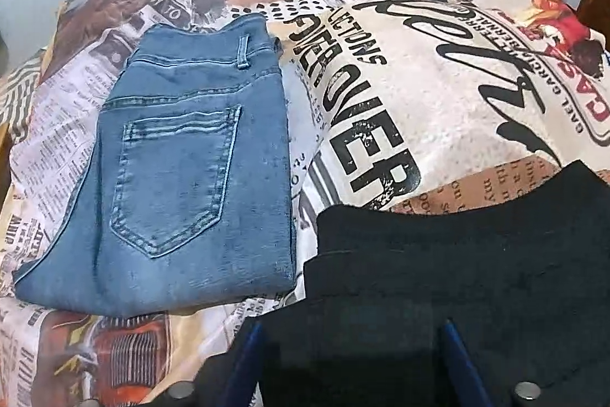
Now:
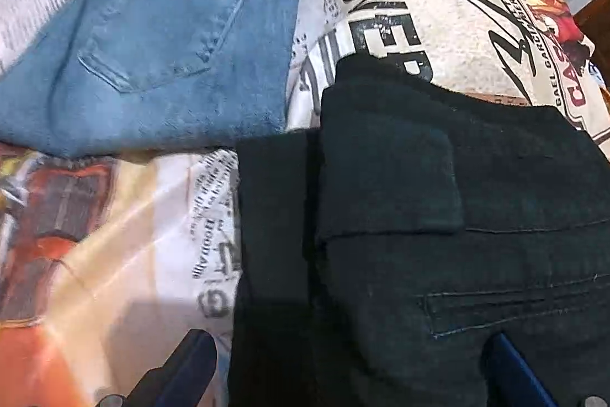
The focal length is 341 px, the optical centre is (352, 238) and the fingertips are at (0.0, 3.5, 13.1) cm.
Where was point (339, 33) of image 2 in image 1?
[324, 156]
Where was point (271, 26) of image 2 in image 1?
[265, 161]
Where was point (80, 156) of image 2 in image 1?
[134, 315]
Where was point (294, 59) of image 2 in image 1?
[296, 185]
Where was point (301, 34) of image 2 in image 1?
[299, 154]
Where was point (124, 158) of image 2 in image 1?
[171, 313]
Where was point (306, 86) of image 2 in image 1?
[306, 224]
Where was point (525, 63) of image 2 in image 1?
[530, 102]
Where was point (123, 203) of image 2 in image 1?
[181, 352]
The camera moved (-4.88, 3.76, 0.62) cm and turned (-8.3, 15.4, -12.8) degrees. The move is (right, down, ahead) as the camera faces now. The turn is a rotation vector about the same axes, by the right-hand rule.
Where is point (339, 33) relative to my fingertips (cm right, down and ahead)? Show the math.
Match in image 1: (324, 156)
Lens distortion: significant, but it mostly cancels in the depth
Corrected for the turn = (324, 156) rotated by (8.3, -15.4, 12.8) degrees = (251, 80)
Parallax in x = 251 - 339 = -88 px
Pixels from centre = 251 - 352 = -101 px
Depth = (focal length × move right - pixels from centre × move ahead) / parallax = (341 × (-4.88) - (-101) × 0.62) / (-88) = (-1664.08 - (-62.62)) / (-88) = -1601.46 / (-88) = 18.2 cm
Right of the camera ≈ -0.8 cm
Down from the camera ≈ -12.6 cm
From the fingertips = (right, down, depth) - fingertips = (-0.8, -12.6, 18.2) - (0.0, 3.5, 13.1) = (-0.8, -16.1, 5.1) cm
If I closed now, would that point be between the fingertips? no
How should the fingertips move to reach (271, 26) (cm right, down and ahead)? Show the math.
Match in image 1: (265, 161)
Lens distortion: too large to triangulate
Depth ≈ 19.4 cm
Right of the camera ≈ -5.5 cm
Down from the camera ≈ -14.3 cm
From the fingertips = (right, down, depth) - fingertips = (-5.5, -14.3, 19.4) - (0.0, 3.5, 13.1) = (-5.5, -17.8, 6.3) cm
If I closed now, would that point be between the fingertips? no
